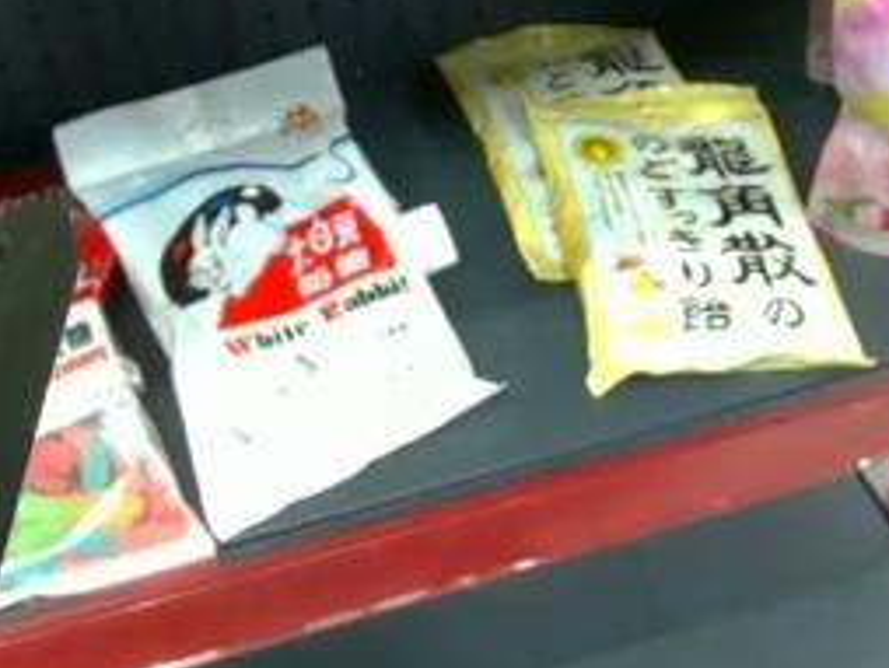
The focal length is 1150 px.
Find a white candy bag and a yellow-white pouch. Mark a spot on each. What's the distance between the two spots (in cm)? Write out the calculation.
White candy bag: pixel (267, 239), depth ~ 52.6 cm
Yellow-white pouch: pixel (694, 253), depth ~ 54.7 cm
Difference in the image plane ~ 20.1 cm
Depth difference = 54.7 - 52.6 = 2.1 cm
Total distance = sqrt(difference in the image plane**2 + depth difference**2) = sqrt(20.1**2 + 2.1**2) = 20.2 cm
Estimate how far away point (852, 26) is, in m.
0.51
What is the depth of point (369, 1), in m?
0.65
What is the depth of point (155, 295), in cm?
50.6
